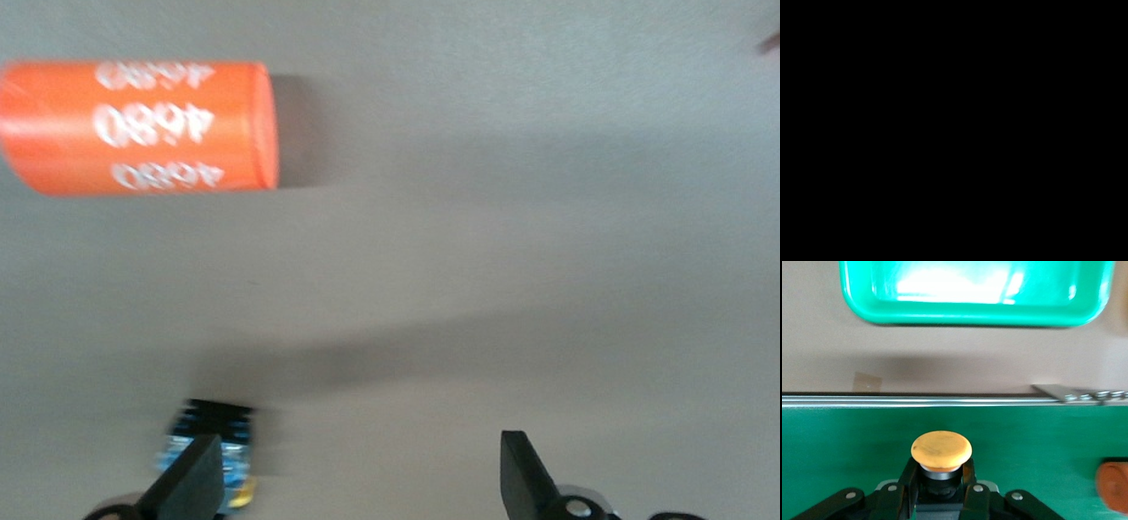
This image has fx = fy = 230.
please estimate depth for the yellow button at (941, 453)
[a] 449 millimetres
[b] 246 millimetres
[c] 74 millimetres
[d] 134 millimetres
-> [d]
Which one's further back, point (987, 341) or point (948, 503)?
[a] point (948, 503)
[b] point (987, 341)
-> [b]
the depth at point (1082, 310)?
[a] 229 millimetres
[b] 364 millimetres
-> [a]
Depth reading at point (894, 309)?
[a] 214 millimetres
[b] 381 millimetres
-> [a]
Camera distance of point (901, 360)?
[a] 480 millimetres
[b] 245 millimetres
-> [b]
How far does point (1029, 436) lie from the point of view of this shot?
[a] 335 millimetres
[b] 561 millimetres
[c] 200 millimetres
[d] 120 millimetres
-> [c]
